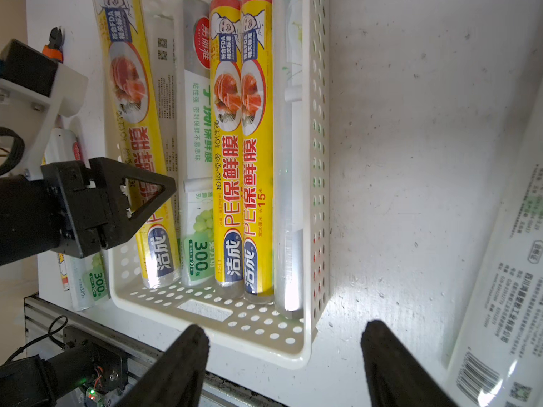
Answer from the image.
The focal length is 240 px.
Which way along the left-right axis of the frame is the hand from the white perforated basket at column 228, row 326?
Right.

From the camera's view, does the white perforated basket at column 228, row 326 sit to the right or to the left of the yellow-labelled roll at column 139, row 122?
Right.

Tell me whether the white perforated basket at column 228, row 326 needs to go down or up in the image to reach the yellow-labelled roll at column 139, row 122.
Up.

